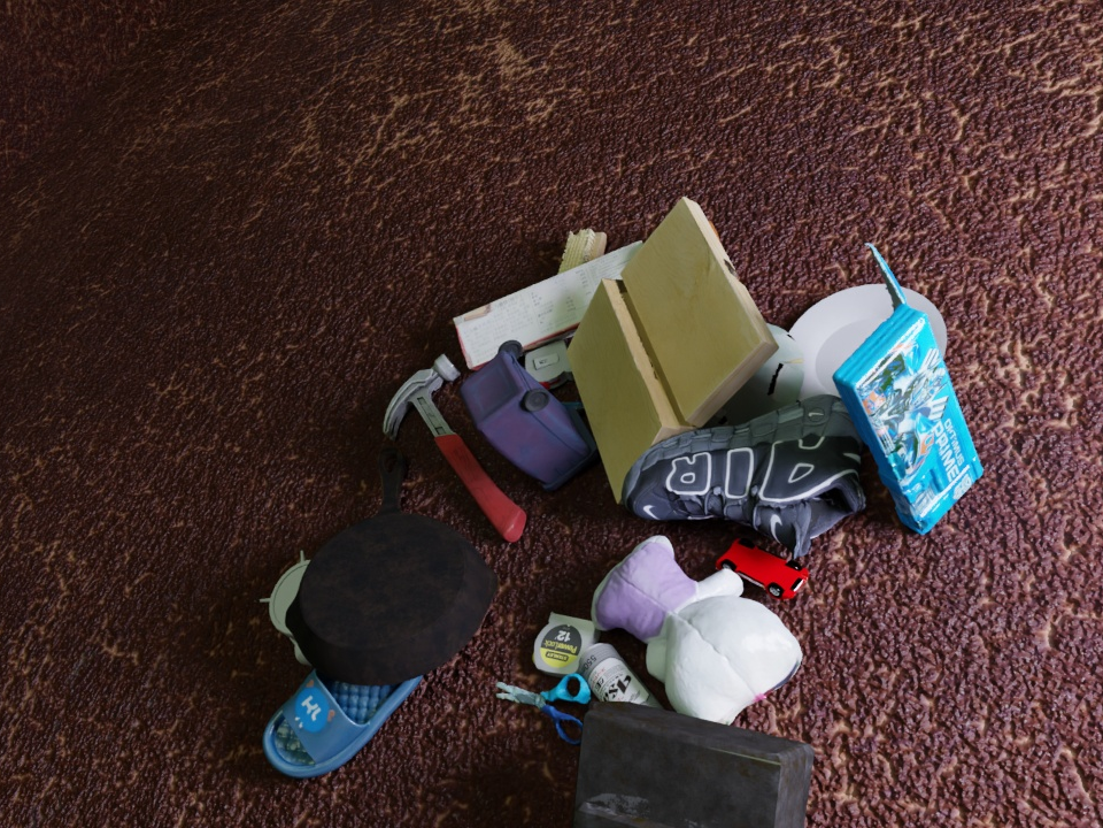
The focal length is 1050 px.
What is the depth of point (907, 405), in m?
0.91
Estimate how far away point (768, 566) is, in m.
1.03
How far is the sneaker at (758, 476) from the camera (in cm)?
104.5
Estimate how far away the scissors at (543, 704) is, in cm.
107.4
